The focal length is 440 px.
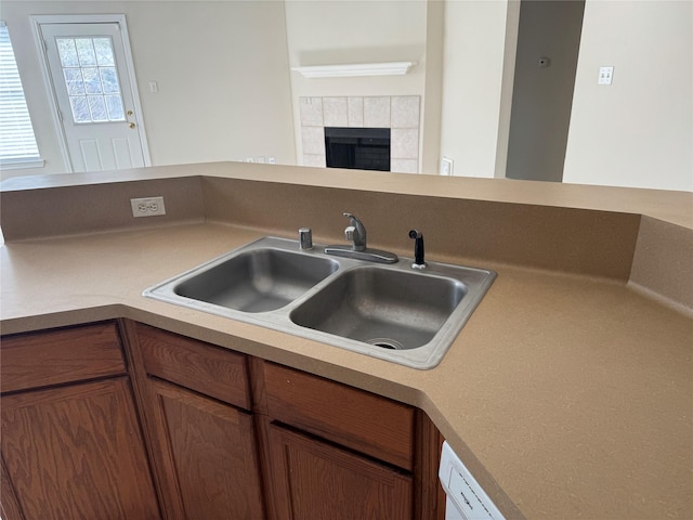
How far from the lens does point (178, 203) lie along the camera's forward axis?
1.69 meters

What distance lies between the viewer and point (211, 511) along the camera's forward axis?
1.21 m

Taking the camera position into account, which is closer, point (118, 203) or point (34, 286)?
point (34, 286)

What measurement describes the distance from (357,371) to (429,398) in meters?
0.14

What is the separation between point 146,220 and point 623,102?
9.09ft

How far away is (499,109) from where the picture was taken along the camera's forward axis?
3.19 metres

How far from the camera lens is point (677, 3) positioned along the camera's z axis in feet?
7.58

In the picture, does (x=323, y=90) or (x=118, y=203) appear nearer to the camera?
(x=118, y=203)

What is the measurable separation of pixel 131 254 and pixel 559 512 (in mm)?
1329

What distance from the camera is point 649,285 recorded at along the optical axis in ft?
3.47

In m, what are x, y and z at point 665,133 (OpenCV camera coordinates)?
(1.77, -0.70, 2.46)

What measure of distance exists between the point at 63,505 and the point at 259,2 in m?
5.30

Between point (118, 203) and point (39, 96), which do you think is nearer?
point (118, 203)

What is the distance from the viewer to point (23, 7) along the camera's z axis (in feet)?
14.9

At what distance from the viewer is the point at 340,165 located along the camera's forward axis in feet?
17.3

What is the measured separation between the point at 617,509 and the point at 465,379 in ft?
0.92

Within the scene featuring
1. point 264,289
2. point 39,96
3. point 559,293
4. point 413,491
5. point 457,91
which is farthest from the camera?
point 39,96

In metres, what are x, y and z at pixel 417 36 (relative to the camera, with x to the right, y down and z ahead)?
(0.70, -2.20, 4.35)

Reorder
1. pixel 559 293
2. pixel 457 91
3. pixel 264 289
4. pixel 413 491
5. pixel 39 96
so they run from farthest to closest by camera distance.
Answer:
pixel 39 96 → pixel 457 91 → pixel 264 289 → pixel 559 293 → pixel 413 491

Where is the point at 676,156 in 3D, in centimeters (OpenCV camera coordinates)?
(180, -56, 241)

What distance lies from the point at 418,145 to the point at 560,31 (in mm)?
1952

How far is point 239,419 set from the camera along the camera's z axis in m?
1.03

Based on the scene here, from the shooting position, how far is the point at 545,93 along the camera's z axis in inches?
193
